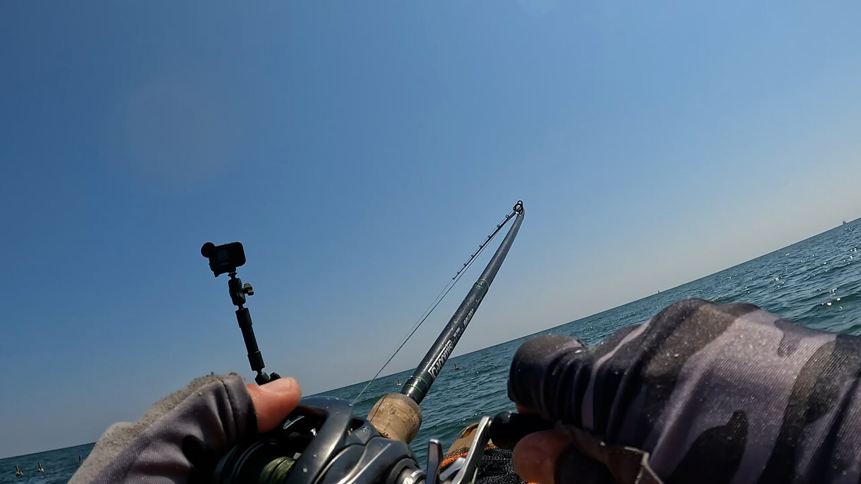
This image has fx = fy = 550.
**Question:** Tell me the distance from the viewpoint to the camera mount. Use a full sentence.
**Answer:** From the viewpoint of this photo, the camera mount is 1.24m away.

